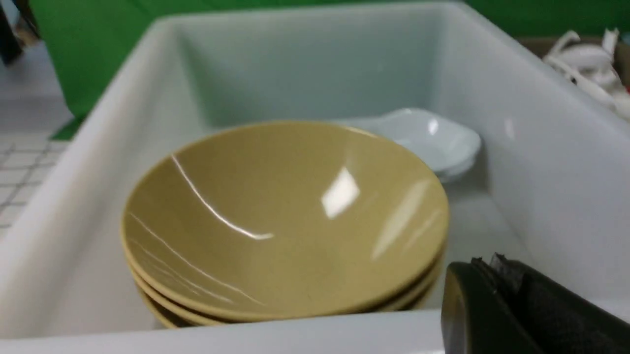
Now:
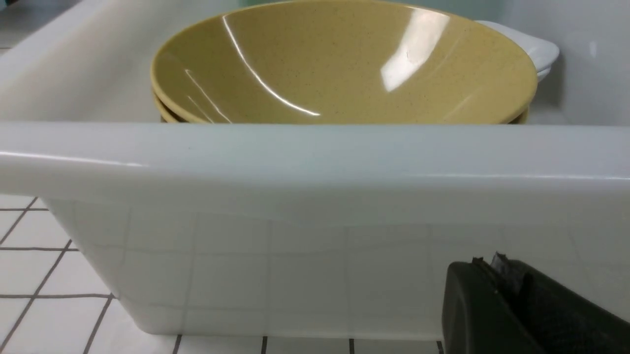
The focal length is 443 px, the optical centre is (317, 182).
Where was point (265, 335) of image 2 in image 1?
out of view
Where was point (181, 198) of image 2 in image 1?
out of view
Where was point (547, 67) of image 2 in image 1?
[471, 158]
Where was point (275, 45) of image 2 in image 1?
[226, 175]
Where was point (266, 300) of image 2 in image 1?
out of view
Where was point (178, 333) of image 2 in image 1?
out of view
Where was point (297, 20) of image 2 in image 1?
[244, 149]
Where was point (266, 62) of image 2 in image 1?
[218, 191]
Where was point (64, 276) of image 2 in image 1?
out of view
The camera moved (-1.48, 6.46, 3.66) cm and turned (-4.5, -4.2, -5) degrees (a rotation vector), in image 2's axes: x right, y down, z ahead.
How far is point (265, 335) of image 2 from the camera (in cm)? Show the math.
Same point in image 1: out of view, so can't triangulate
Estimated depth ≈ 25.2 cm
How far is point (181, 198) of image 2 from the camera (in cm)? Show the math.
Same point in image 1: out of view, so can't triangulate
Estimated depth ≈ 14.1 cm
